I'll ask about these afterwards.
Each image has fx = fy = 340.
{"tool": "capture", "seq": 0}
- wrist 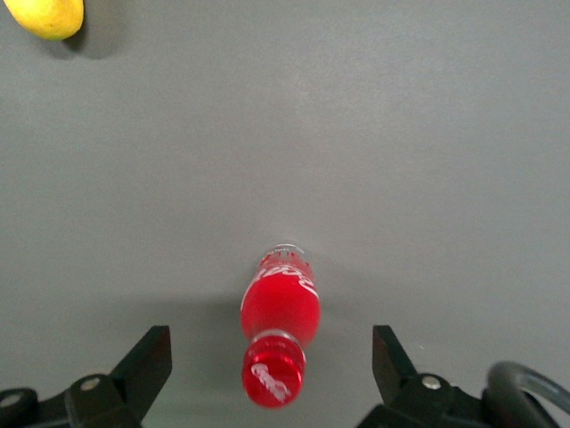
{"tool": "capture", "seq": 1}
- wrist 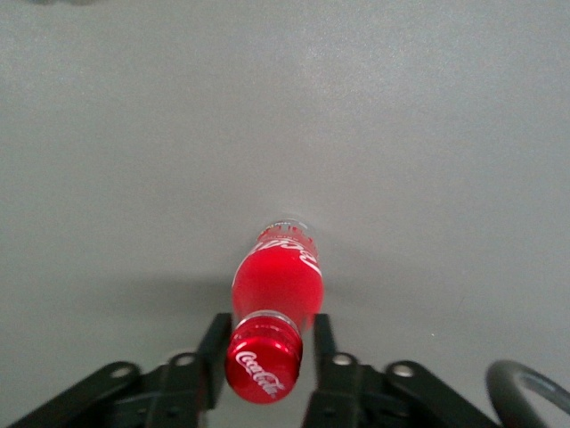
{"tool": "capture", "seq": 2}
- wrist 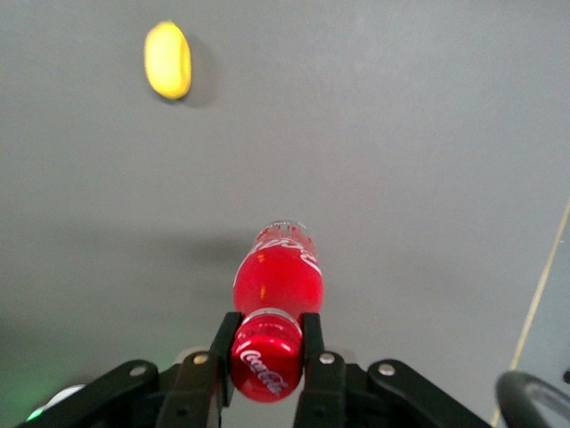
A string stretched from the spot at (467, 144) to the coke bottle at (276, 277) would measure 0.432 m.
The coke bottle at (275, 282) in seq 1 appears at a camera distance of 0.163 m.
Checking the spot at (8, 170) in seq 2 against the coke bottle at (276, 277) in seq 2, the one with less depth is the coke bottle at (276, 277) in seq 2.
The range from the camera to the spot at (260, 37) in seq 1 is 0.279 m.
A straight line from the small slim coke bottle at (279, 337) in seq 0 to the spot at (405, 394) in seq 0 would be 0.068 m long.
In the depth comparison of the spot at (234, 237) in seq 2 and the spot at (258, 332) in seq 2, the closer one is the spot at (258, 332) in seq 2.
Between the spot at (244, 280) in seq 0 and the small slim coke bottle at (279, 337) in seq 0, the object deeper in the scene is the spot at (244, 280) in seq 0.
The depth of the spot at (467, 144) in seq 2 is 0.484 m.
